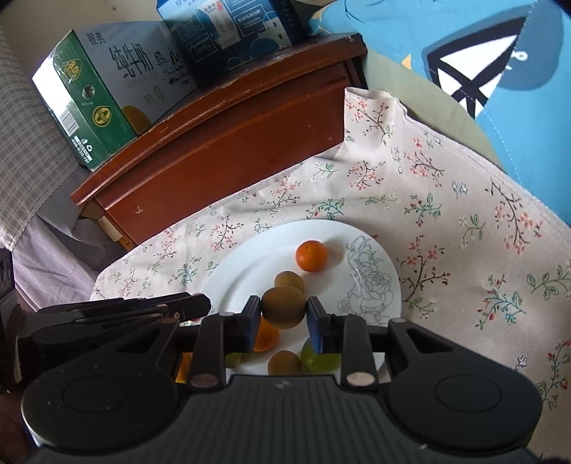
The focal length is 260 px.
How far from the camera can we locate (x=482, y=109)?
0.119 metres

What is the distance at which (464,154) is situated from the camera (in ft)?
0.512

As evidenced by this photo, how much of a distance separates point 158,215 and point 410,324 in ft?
1.327

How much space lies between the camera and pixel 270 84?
27.6 cm

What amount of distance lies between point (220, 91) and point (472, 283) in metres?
0.325

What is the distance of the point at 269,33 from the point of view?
0.381 metres

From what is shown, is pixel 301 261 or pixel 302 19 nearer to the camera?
pixel 301 261

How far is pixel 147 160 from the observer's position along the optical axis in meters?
0.329

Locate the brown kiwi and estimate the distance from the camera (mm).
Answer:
(283, 306), 135 mm

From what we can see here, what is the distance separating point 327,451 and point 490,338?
0.595ft

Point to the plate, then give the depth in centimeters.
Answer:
(249, 264), 28.8 centimeters

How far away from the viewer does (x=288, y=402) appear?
1.96 inches

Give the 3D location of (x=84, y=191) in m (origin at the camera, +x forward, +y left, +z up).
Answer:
(0.327, 0.309, 0.075)

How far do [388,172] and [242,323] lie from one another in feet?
0.888

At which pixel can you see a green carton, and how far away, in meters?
(89,106), 0.250 meters

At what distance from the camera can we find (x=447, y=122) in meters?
0.171

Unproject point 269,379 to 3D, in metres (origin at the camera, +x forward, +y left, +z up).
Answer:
(0.057, 0.003, -0.033)

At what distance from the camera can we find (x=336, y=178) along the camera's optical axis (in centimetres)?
32.8

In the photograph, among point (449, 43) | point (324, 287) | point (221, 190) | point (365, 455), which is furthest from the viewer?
point (221, 190)

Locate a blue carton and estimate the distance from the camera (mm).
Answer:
(232, 32), 392 mm

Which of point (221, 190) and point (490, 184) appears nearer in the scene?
point (490, 184)
